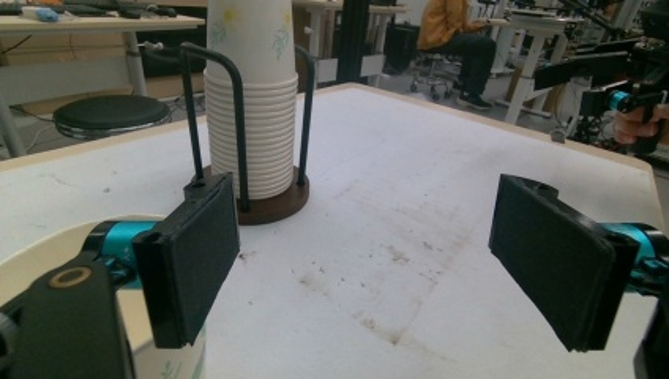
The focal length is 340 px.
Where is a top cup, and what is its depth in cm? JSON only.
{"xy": [250, 24], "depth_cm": 22.4}
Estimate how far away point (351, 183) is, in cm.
35.5
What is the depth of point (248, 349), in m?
0.185
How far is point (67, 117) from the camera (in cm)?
96.7
